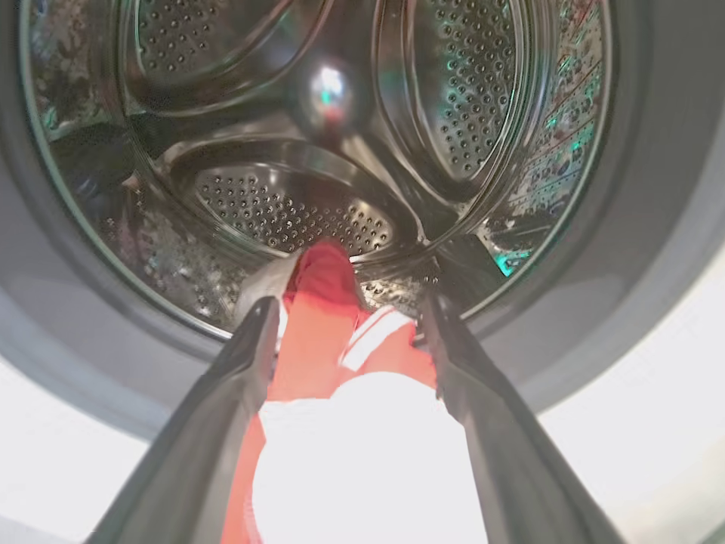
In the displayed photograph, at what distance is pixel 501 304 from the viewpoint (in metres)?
0.228

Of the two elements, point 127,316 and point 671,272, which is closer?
point 671,272

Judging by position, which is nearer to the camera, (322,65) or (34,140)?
(34,140)

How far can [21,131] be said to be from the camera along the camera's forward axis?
0.535 ft

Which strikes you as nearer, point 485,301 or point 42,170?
point 42,170

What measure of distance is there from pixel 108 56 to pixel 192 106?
0.097 meters

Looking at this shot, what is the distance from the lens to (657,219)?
15.0 centimetres

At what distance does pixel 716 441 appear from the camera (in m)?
0.208

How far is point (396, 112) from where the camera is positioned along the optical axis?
43.3 centimetres

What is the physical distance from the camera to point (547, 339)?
0.192m

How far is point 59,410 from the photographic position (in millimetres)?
190

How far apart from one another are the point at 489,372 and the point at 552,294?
14.1cm

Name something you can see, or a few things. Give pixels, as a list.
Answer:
- drum (288, 211)

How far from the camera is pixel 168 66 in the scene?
0.379 metres

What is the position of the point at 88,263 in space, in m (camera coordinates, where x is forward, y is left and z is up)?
(0.206, 0.154, 0.005)

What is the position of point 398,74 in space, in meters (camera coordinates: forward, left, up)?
(0.410, -0.040, 0.222)

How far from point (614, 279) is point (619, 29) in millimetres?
106

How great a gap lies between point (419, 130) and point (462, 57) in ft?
0.290
